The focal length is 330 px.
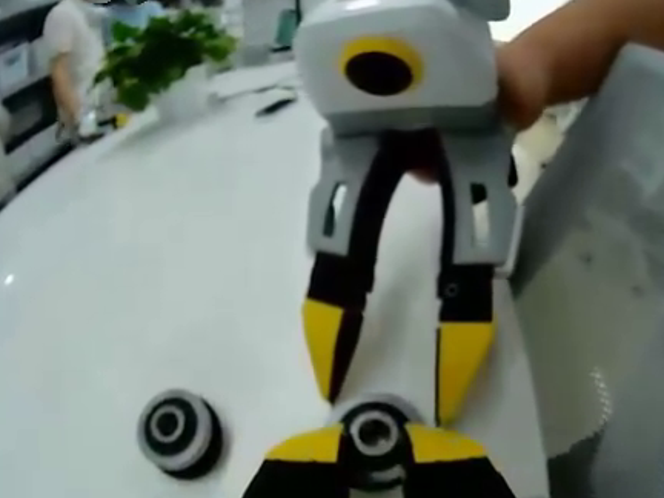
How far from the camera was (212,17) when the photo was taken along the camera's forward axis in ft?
2.00

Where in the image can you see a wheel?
(375, 434)

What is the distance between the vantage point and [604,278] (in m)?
0.14

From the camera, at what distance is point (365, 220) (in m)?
0.15

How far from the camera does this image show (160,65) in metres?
0.58

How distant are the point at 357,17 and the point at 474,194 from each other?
0.271 feet

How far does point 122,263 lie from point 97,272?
0.03 metres

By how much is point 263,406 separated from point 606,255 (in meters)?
0.22

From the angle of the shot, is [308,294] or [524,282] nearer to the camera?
[308,294]

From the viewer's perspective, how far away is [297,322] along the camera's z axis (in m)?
0.19

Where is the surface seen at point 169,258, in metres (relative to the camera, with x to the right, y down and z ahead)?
(-0.139, 0.006, 0.254)

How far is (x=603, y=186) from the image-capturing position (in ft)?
0.51

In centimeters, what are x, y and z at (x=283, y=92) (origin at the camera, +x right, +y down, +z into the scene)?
(-13.2, -40.4, 77.2)

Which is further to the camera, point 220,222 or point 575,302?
point 220,222

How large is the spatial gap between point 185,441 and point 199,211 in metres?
0.24

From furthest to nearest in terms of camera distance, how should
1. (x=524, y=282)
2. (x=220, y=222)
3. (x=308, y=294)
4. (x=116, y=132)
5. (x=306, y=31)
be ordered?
(x=116, y=132) > (x=220, y=222) > (x=524, y=282) > (x=308, y=294) > (x=306, y=31)

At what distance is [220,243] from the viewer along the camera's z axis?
26.1 centimetres

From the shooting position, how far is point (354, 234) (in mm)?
144
